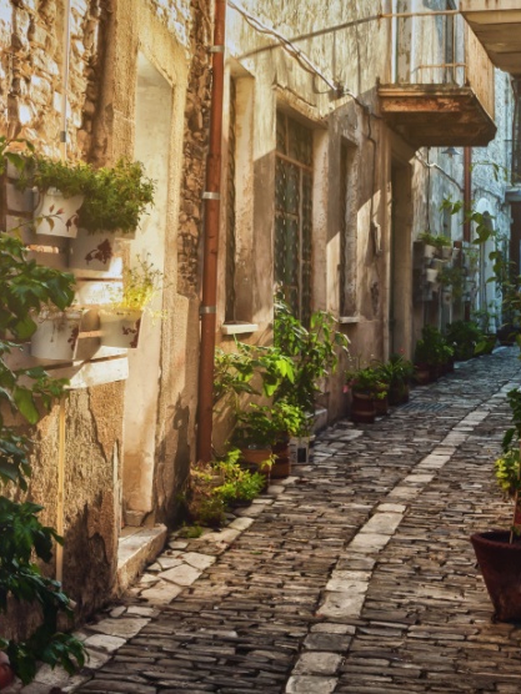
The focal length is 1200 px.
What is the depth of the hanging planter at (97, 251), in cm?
552.0
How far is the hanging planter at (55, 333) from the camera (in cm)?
528.9
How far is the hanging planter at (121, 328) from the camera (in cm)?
588.3
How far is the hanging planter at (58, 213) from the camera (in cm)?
521.5
